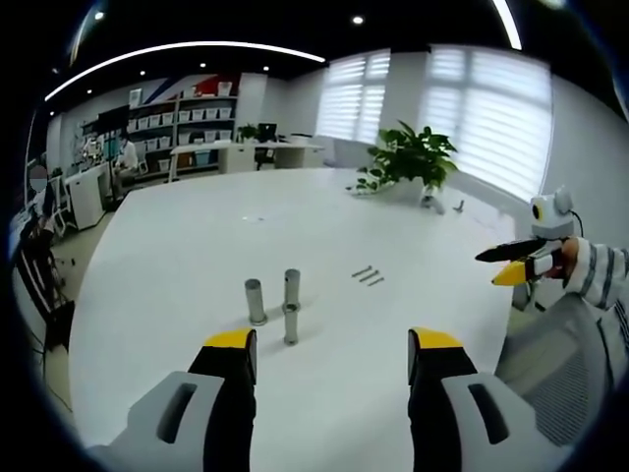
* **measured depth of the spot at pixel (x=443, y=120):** 1.990 meters.
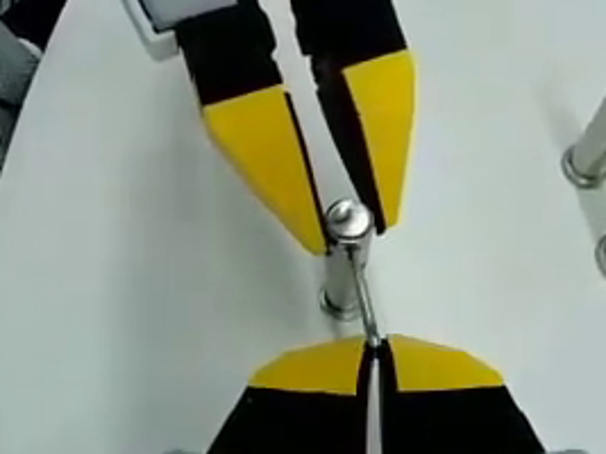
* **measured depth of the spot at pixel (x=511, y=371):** 0.167 meters.
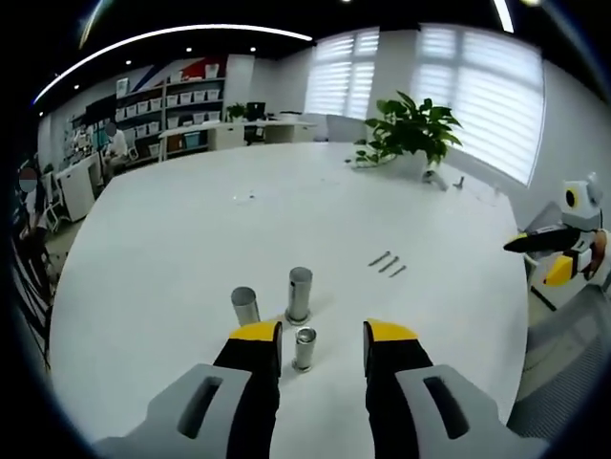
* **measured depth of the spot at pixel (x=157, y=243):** 0.254 meters.
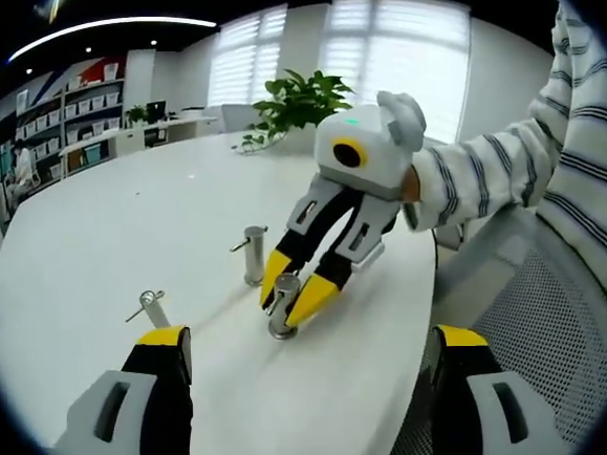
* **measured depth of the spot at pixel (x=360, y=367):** 0.165 meters.
